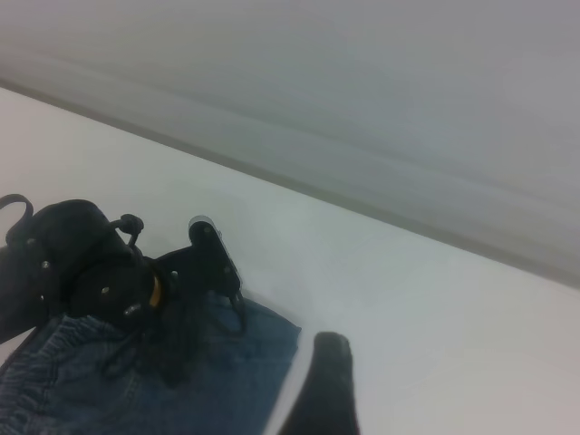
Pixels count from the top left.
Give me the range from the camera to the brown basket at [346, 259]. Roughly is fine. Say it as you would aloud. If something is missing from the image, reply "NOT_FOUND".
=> NOT_FOUND
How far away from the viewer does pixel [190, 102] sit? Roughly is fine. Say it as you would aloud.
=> Seventy-six centimetres
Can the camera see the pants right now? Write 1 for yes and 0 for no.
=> 1
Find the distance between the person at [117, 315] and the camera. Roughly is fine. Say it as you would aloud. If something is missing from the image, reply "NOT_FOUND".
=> NOT_FOUND
